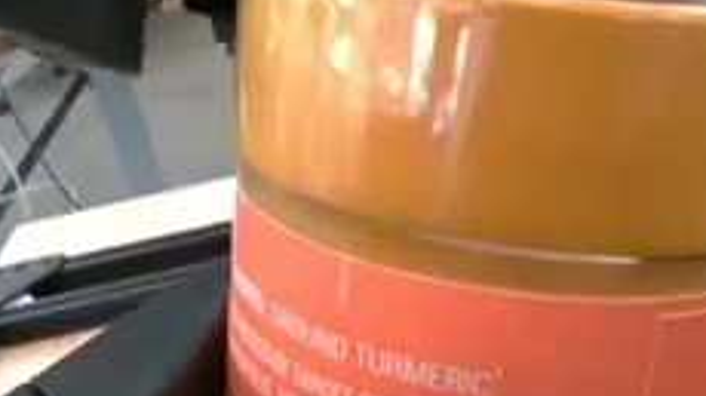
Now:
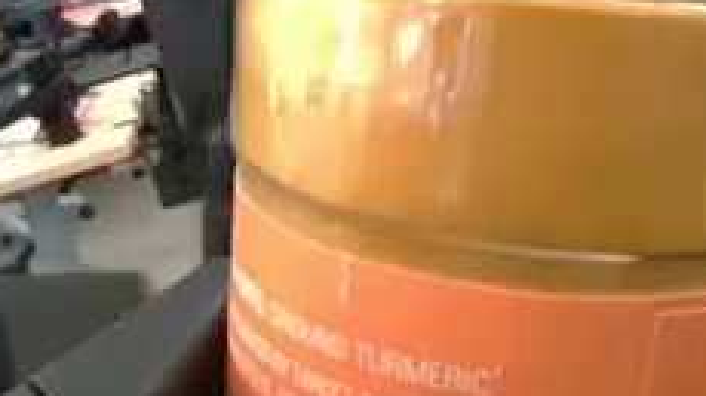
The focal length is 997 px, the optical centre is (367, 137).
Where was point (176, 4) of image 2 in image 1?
out of view
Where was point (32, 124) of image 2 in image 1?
out of view
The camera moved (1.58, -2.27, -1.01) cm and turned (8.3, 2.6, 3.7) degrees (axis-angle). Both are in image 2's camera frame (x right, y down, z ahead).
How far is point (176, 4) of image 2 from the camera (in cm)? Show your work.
In image 1: out of view, so can't triangulate
Estimated depth ≈ 23.3 cm
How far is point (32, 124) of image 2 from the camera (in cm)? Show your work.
In image 1: out of view, so can't triangulate
Estimated depth ≈ 216.9 cm
